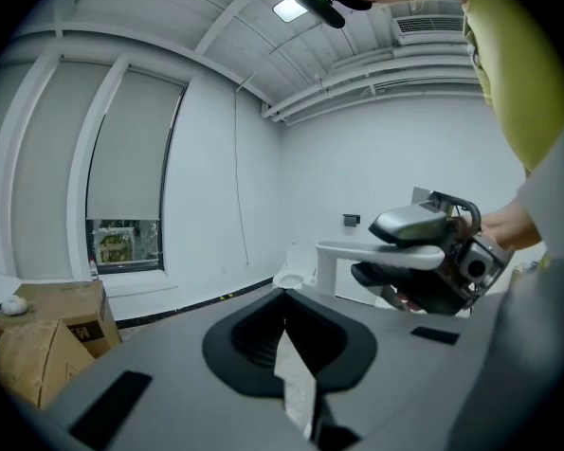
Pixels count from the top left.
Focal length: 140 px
[request] Between the handle near [380, 256] and point [176, 298], what's closest to the camera?
(a) point [176, 298]
(b) the handle near [380, 256]
[reply] b
[request] From where the camera stands, is point [167, 230] or point [389, 168] closer?
(a) point [389, 168]
(b) point [167, 230]
[reply] b
[request] point [179, 305] further than 2000 mm from cam
(a) Yes
(b) No
[reply] b
[request] I'd like the distance from the camera to point [259, 182].
(a) 1825 mm
(b) 2874 mm
(c) 4526 mm
(d) 1158 mm
[reply] a
[request] How far off is point [245, 91] from whoever took this picture?
(a) 2394 mm
(b) 1487 mm
[reply] b
[request] Depth to point [263, 179], please.
(a) 1105 mm
(b) 1868 mm
(c) 3159 mm
[reply] b
[request] Measure how far point [263, 179] and point [389, 168] are from each other.
(a) 1523 mm
(b) 2541 mm
[reply] a
